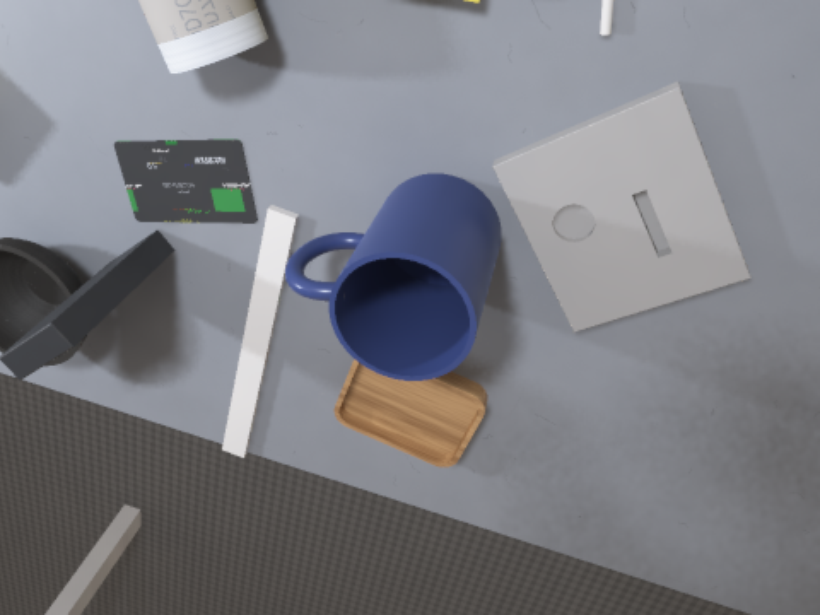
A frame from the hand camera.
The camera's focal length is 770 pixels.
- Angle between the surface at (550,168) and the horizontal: 0 degrees
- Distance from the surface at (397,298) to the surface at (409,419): 4.7in
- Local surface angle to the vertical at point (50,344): 90 degrees
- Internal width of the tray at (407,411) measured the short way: 2.5in
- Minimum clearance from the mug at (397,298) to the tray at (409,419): 2.1in
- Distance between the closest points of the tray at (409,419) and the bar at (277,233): 2.2in
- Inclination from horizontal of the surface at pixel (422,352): 90 degrees
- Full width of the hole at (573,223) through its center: 0.9in
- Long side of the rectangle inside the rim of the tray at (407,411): 3.3in
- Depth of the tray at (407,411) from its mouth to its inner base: 0.4in
